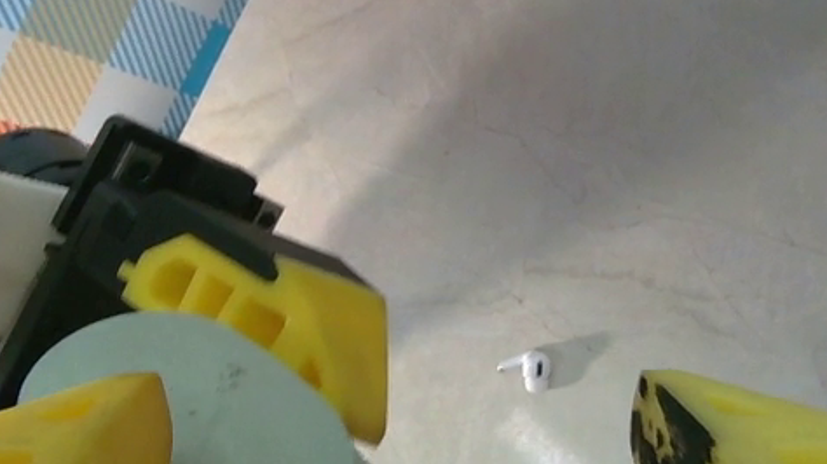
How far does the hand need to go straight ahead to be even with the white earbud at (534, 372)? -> Approx. 217 mm.
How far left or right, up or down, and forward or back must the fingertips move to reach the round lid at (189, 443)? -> The move is 29 mm to the left, 7 mm down and 0 mm back.
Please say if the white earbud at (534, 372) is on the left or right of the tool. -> Right, judging by the image.
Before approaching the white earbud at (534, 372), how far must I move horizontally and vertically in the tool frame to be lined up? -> Aligning the claw with the white earbud at (534, 372) in the gripper frame takes 78 mm to the right and 205 mm down.
